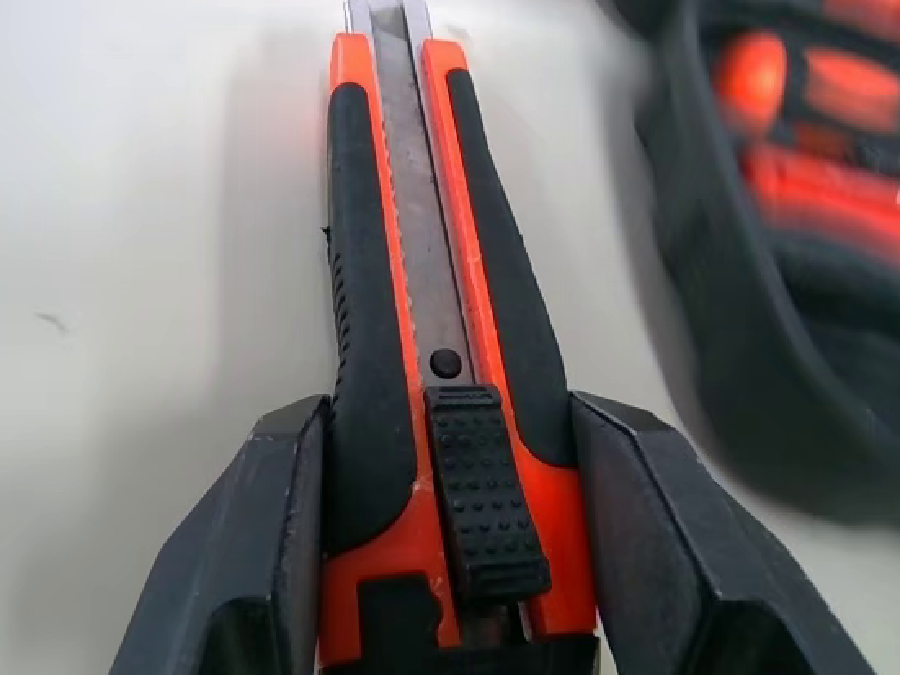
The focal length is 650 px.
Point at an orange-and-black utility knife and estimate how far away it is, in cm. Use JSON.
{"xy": [458, 603], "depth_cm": 8.3}
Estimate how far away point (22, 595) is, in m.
0.09
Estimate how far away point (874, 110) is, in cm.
15.9
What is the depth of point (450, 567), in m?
0.08
